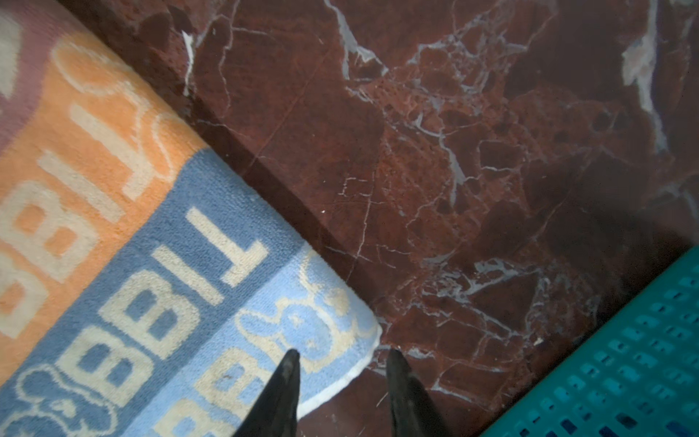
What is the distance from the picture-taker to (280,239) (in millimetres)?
125

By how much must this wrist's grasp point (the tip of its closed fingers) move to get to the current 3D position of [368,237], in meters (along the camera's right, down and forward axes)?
(0.017, -0.041, 0.049)

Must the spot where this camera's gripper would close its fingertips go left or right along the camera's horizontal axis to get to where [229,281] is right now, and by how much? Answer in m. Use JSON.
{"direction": "left", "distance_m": 0.059}

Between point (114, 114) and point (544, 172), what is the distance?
0.226 metres

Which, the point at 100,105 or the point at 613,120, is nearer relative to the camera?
the point at 100,105

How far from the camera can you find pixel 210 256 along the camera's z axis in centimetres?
13.1

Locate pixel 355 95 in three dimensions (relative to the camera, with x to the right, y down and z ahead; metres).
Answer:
(0.008, -0.061, 0.129)

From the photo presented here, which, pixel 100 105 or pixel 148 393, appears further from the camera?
pixel 148 393

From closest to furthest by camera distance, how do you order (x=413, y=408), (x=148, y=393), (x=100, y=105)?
(x=413, y=408), (x=100, y=105), (x=148, y=393)

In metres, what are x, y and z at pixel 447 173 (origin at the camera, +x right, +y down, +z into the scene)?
(0.061, -0.025, 0.141)

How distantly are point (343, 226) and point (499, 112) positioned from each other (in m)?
0.105

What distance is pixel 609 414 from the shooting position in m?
0.127

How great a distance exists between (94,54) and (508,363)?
0.277m

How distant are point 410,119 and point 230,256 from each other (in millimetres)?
118

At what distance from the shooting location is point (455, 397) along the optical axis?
0.168 meters

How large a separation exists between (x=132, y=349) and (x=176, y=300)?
3.8 centimetres

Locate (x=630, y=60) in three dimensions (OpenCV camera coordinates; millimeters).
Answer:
(162, -84, 138)

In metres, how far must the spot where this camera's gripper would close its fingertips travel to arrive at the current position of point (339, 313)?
0.036

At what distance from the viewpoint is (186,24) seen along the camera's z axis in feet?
0.387

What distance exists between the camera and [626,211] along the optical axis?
0.506ft

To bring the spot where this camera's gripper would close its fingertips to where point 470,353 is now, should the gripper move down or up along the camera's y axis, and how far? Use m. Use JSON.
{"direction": "down", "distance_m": 0.032}

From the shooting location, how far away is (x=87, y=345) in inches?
5.31

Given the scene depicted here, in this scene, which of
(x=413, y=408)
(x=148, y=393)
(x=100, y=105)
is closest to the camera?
(x=413, y=408)

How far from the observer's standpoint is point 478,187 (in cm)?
14.4

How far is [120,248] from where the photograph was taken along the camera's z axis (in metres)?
0.128

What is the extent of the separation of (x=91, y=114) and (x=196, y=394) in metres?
0.148

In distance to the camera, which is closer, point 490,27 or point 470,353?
point 490,27
